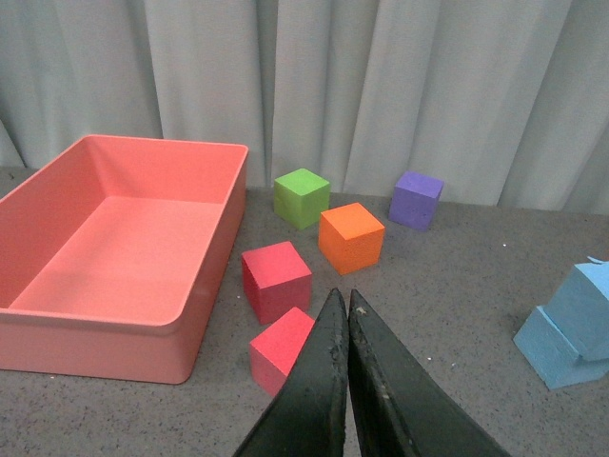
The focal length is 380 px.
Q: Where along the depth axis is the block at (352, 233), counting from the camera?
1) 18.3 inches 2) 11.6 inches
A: 1
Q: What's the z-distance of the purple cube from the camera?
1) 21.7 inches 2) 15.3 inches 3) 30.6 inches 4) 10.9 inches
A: 1
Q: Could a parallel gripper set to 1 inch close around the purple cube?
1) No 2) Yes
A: 1
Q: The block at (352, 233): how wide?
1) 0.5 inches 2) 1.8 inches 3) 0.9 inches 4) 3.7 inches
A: 4
